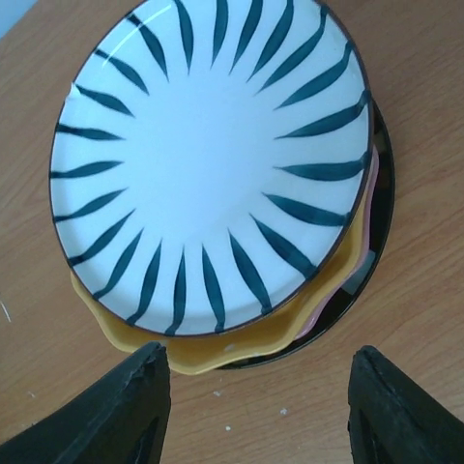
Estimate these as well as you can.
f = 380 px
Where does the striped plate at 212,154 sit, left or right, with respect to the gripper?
To center on the striped plate at 212,154, the arm must translate left.
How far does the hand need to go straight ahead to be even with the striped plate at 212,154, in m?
Ignoring sideways offset, the striped plate at 212,154 is ahead of the fingertips along the tool axis by 0.136 metres.
